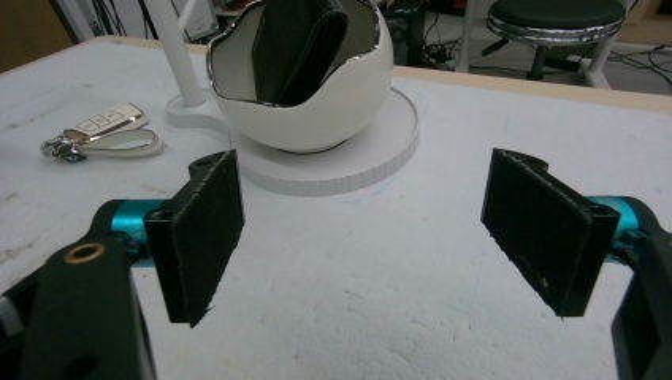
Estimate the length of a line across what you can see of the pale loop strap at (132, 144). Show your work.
Physical size ~ 7.3 cm
Endpoints: (86, 144), (164, 144)
Size in the image = 164 - 86 = 78 px
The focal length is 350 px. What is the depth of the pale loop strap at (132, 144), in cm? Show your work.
Depth = focal length * physical size / size in the image = 350 * 7.3 / 78 = 32.8 cm
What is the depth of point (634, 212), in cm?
8.1
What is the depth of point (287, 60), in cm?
20.6
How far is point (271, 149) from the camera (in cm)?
26.9
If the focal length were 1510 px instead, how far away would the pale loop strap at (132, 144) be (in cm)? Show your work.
Depth = focal length * physical size / size in the image = 1510 * 7.3 / 78 = 141.3 cm
